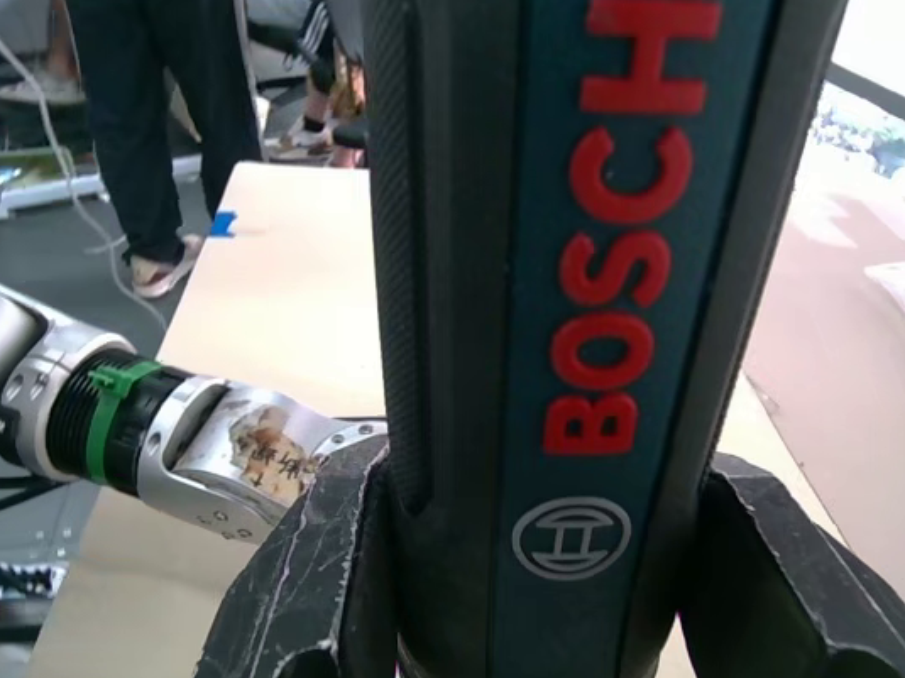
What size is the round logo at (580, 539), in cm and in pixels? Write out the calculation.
Real span ≈ 1.2 cm
Opposite edges: (513, 539), (628, 539)
Span in the image = 628 − 513 = 115 px
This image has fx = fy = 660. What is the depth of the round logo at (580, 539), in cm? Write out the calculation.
Distance = focal length × real span ÷ span in the image = 660 × 1.2 ÷ 115 = 6.9 cm
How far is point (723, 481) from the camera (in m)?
0.07
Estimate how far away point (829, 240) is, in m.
0.65
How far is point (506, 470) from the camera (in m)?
0.06
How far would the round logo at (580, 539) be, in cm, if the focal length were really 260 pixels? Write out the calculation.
Distance = focal length × real span ÷ span in the image = 260 × 1.2 ÷ 115 = 2.7 cm
